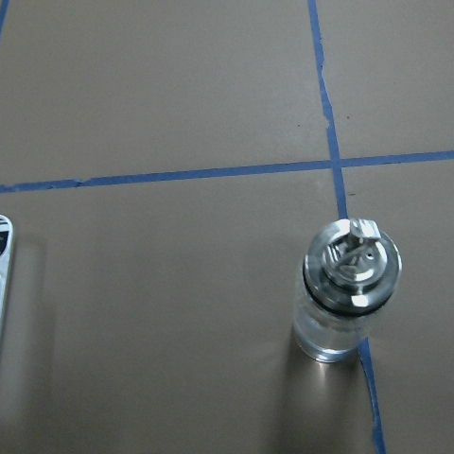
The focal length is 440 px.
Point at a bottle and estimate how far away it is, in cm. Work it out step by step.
Position in the image: (348, 276)
Edge pixels: (303, 264), (376, 310)
Apparent size = sqrt((376 - 303)**2 + (310 - 264)**2) = 86 px
Physical size ~ 4.6 cm
Depth = focal length * physical size / apparent size = 440 * 4.6 / 86 = 23.5 cm
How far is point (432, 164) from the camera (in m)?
0.450
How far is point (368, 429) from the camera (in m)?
0.349
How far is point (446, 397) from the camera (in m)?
0.358
